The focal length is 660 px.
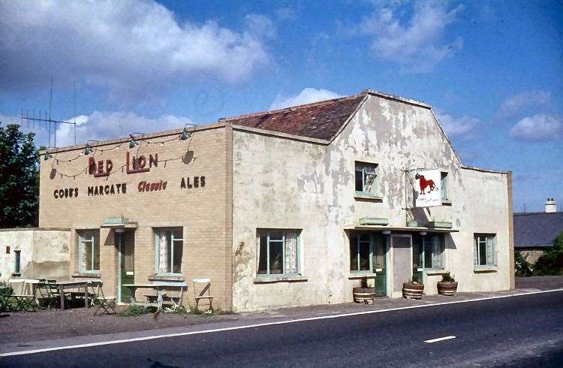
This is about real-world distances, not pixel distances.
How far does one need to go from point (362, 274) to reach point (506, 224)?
427 inches

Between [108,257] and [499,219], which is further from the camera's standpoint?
[499,219]

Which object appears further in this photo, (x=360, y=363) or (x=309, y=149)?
(x=309, y=149)

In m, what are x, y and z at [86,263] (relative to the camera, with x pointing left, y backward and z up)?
(6.59, -22.47, -2.68)

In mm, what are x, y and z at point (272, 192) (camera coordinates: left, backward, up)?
(257, -19781, -257)

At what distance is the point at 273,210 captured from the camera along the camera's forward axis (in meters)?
19.8

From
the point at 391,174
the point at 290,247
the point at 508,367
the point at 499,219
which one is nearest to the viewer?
the point at 508,367

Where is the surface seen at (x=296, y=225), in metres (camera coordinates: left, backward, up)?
(-0.47, -20.41, -1.28)

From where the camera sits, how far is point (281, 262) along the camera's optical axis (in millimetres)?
20188

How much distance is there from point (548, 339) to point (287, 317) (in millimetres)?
6560

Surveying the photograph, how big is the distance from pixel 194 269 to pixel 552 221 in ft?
145

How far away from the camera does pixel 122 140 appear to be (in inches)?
843

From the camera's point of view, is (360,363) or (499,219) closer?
(360,363)

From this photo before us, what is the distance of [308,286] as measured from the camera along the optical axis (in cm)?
2055

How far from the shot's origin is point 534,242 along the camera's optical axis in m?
52.8

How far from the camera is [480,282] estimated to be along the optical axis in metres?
28.3

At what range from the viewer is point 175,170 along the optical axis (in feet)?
65.3

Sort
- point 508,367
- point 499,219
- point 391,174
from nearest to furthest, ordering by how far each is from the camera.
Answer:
point 508,367 → point 391,174 → point 499,219

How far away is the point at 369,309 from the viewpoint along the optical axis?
19703 mm

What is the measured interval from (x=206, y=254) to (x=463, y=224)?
13.2 meters

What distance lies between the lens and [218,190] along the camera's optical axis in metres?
18.7

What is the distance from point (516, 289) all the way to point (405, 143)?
389 inches

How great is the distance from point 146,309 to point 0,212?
1486cm
